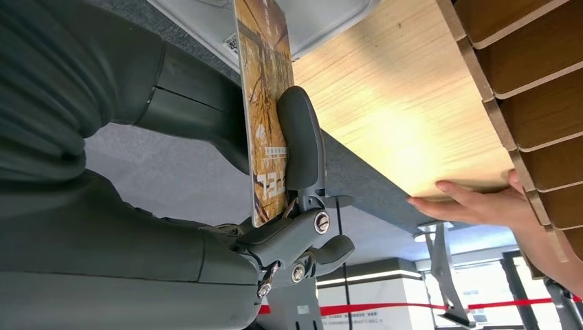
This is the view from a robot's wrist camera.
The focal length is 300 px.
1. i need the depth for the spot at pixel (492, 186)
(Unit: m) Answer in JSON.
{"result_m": 0.410}
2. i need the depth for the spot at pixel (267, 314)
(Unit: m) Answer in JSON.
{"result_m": 1.133}
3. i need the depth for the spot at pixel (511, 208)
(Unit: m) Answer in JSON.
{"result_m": 0.368}
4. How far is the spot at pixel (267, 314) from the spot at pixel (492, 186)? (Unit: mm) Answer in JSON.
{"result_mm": 974}
